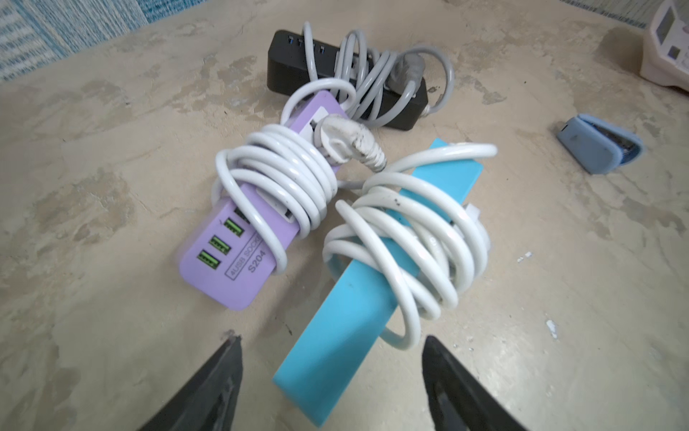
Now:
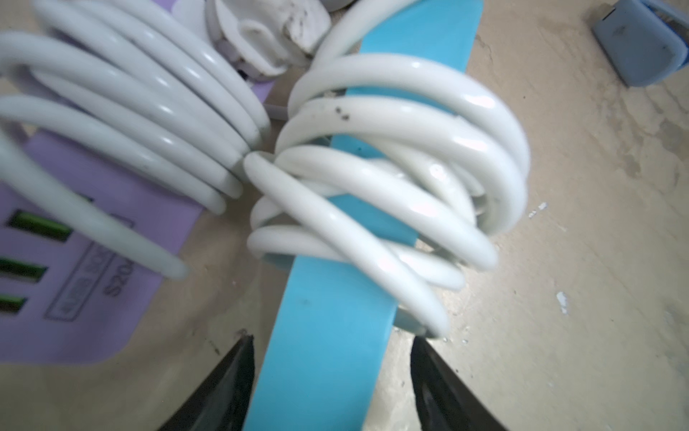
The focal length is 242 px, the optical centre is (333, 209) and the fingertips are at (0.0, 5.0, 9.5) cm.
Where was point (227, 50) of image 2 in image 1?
[322, 151]
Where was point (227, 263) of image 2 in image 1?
[299, 274]
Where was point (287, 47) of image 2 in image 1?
[352, 150]
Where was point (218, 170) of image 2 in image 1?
[315, 209]
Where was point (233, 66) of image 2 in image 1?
[325, 158]
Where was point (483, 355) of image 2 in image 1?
[486, 362]
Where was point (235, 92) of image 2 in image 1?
[325, 171]
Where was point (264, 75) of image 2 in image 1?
[337, 163]
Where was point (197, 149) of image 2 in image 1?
[309, 197]
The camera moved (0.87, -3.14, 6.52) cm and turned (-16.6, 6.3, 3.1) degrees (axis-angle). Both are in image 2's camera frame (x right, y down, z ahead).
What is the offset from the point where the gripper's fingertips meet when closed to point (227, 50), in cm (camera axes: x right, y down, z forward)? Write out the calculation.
Same point in image 1: (322, 151)
Lens distortion: small
Without the rotation = (322, 151) rotated by (16.6, -6.3, -3.1) degrees = (286, 69)
Disparity in x = 286 - 227 = 59 px
Pixels from centre = 286 - 333 = -47 px
Depth = (focal length · move right - pixels from centre · move ahead) / disparity = (242 · 0.87 - (-47) · 6.52) / 59 = (210.54 - (-306.44)) / 59 = 516.98 / 59 = 8.8 cm
Right of the camera ≈ -3.8 cm
Down from the camera ≈ -5.4 cm
Offset = (right, down, depth) - fingertips = (-3.8, -5.4, 8.8) - (0.0, 5.0, 9.5) = (-3.8, -10.4, -0.7) cm
Between the fingers? no
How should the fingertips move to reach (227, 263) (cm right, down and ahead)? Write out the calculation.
Same point in image 1: (299, 274)
Lens distortion: small
Without the rotation = (299, 274) rotated by (16.6, -6.3, -3.1) degrees = (275, 205)
Disparity in y = 205 - 263 = -58 px
Pixels from centre = 205 - 209 = -4 px
Depth = (focal length · move down - pixels from centre · move ahead) / disparity = (242 · (-3.14) - (-4) · 6.52) / (-58) = (-759.88 - (-26.08)) / (-58) = -733.8 / (-58) = 12.7 cm
Right of the camera ≈ -5.6 cm
Down from the camera ≈ 2.6 cm
Offset = (right, down, depth) - fingertips = (-5.6, 2.6, 12.7) - (0.0, 5.0, 9.5) = (-5.6, -2.4, 3.2) cm
Between the fingers? no
